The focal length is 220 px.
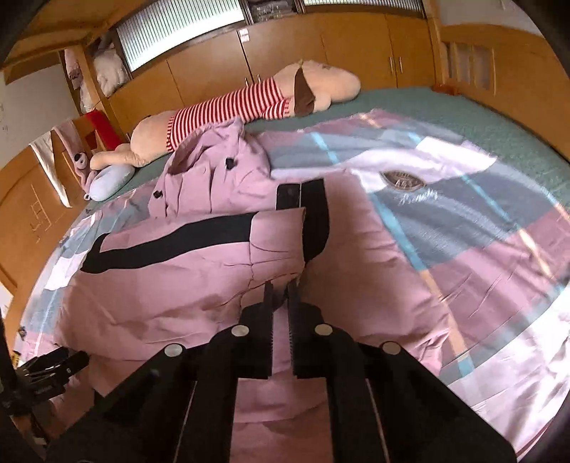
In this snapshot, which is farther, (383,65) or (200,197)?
(383,65)

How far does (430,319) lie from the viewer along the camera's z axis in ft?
0.377

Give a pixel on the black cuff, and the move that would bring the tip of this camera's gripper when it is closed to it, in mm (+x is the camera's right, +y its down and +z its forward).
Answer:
[314,221], offset (29, -47, 79)

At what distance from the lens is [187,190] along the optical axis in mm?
349

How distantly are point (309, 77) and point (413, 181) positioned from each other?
2.036ft

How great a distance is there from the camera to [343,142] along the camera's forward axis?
0.442 m

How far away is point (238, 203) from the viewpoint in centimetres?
32.4

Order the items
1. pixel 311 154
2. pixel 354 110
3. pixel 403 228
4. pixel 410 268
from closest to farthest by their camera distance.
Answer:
pixel 410 268 < pixel 403 228 < pixel 311 154 < pixel 354 110

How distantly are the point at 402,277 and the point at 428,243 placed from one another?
98mm

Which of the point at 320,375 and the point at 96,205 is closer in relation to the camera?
the point at 320,375

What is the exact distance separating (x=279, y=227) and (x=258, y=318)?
9.5 centimetres

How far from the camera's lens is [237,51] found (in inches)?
29.98

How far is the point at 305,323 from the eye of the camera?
8.3cm

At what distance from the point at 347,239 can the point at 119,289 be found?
0.799ft

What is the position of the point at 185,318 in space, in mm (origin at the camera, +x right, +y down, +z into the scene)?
(-77, 69, 154)

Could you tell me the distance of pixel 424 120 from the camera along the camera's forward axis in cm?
49.3

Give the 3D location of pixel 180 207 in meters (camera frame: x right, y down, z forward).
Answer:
(-0.176, -0.043, 0.349)

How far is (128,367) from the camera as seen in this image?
0.433ft
